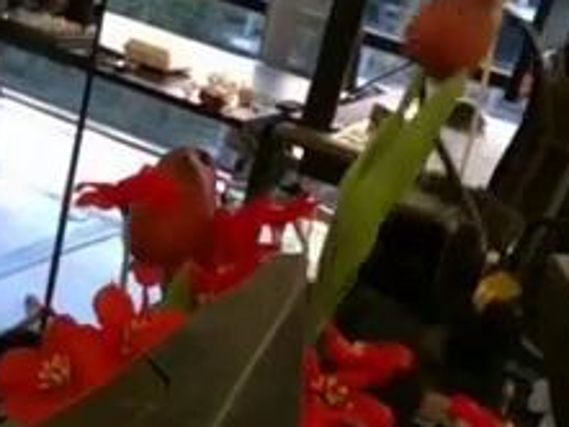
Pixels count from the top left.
the depth at pixel (184, 57)?
A: 14 feet
B: 21 feet
C: 33 feet
D: 9 feet
D

what depth is pixel (34, 253) at
A: 22 feet
B: 10 feet
B

As seen in the photo, which lies farther from the camera: pixel (240, 114) or pixel (248, 14)?
A: pixel (248, 14)
B: pixel (240, 114)
A

How far is it from pixel (150, 405) over to pixel (248, 14)?
A: 13 feet
B: 54 feet
C: 21 feet
D: 34 feet
A

Which sits closer to the camera, pixel (150, 405) or pixel (176, 255), in this frame?
A: pixel (150, 405)
B: pixel (176, 255)
A

What's the distance from my viewpoint to pixel (431, 32)? Roughly is fine.
1 foot

